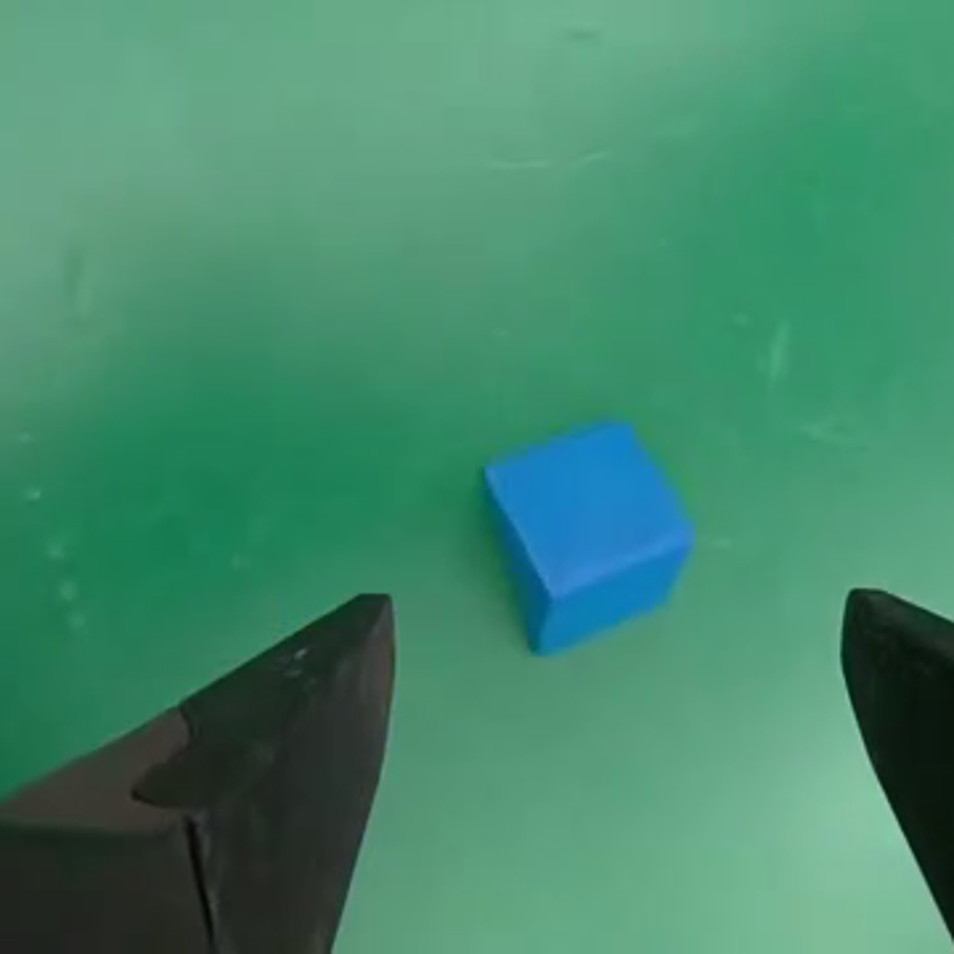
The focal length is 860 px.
Query: Give me the width of the lone blue block, please.
Result: 0.033 m
Query: How far away from the viewer does the lone blue block sit?
Result: 0.152 m
